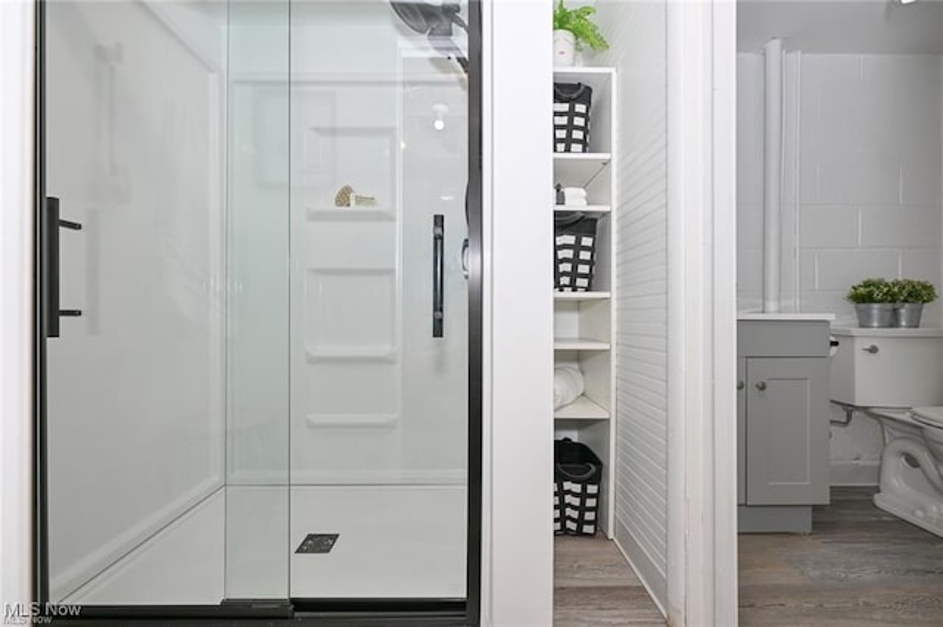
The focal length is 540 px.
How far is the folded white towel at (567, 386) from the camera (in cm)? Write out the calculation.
Edges: (561, 363), (561, 408)
Real span ≈ 18.6 cm
Span in pixels = 408 - 363 = 45 px
Distance from the camera = focal length * real span / span in pixels = 540 * 18.6 / 45 = 223.2 cm
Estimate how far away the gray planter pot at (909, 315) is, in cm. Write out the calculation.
Edges: (895, 314), (922, 314)
Real span ≈ 12.1 cm
Span in pixels = 922 - 895 = 27 px
Distance from the camera = focal length * real span / span in pixels = 540 * 12.1 / 27 = 242.0 cm
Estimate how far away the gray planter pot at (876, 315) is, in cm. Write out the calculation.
Edges: (856, 315), (894, 316)
Real span ≈ 17.3 cm
Span in pixels = sqrt((894 - 856)^2 + (316 - 315)^2) = 38 px
Distance from the camera = focal length * real span / span in pixels = 540 * 17.3 / 38 = 245.8 cm
